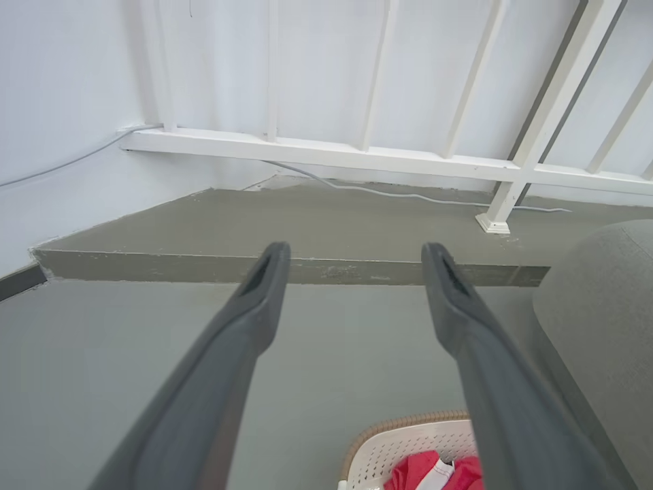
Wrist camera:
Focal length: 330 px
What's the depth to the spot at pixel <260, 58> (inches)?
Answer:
Close to 29.7 inches.
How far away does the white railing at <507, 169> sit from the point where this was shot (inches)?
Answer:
I'd say 28.9 inches.
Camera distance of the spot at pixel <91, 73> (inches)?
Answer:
It's roughly 20.9 inches from the lens.
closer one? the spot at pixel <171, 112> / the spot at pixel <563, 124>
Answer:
The spot at pixel <171, 112> is closer.
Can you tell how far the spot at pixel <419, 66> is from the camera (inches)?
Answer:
I'd estimate 31.9 inches.
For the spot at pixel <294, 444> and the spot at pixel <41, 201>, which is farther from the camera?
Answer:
Farther: the spot at pixel <41, 201>
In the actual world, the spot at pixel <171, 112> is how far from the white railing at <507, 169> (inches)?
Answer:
I'd say 28.1 inches.
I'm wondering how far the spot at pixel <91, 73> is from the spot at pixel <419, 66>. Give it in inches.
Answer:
Estimated: 27.4 inches.
